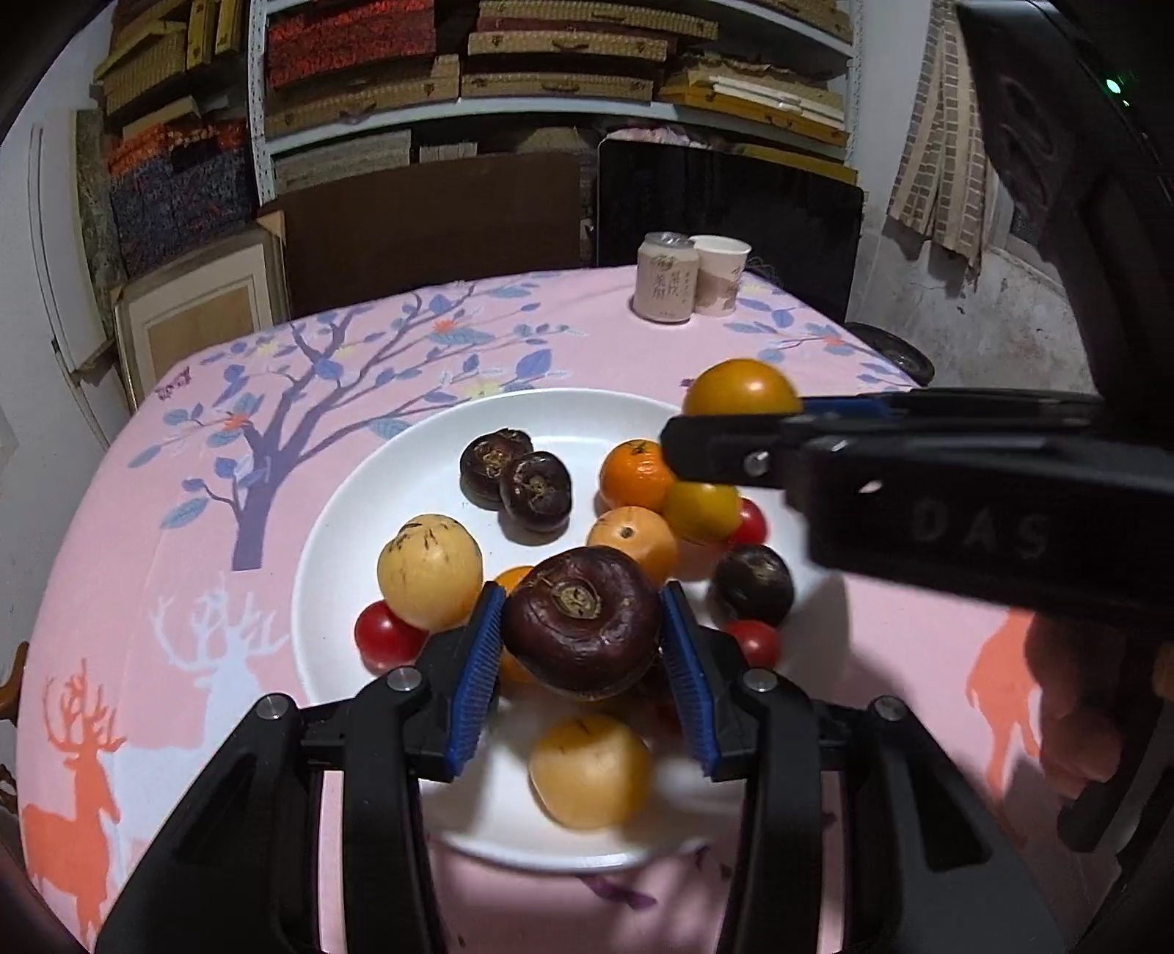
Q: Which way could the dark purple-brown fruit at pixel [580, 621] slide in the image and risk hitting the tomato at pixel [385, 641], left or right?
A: Left
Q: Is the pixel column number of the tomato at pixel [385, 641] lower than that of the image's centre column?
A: Yes
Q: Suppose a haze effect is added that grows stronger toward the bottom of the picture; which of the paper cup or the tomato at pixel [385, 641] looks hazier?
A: The tomato
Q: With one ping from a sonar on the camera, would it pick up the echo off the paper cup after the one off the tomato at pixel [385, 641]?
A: Yes
